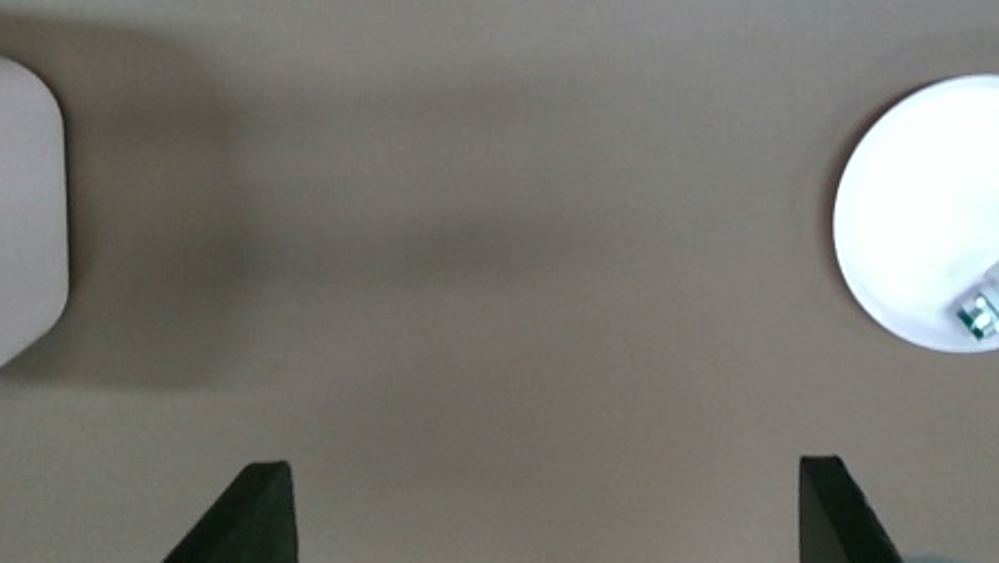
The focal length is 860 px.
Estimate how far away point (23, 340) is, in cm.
53.0
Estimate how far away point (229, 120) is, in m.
0.565
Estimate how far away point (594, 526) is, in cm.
62.1
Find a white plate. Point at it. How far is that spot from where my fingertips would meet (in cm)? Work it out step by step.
Where the fingertips would meet: pixel (546, 475), depth ≈ 16.4 cm
White plate: pixel (984, 165), depth ≈ 56.3 cm
Ahead = object depth − fingertip depth = 56.3 − 16.4 = 39.9 cm
Right of the fingertips ≈ 26.2 cm
Down from the fingertips ≈ -5.8 cm
Distance = √(ahead² + right² + down²) = √(39.9² + 26.2² + (-5.8)²) = 48.1 cm
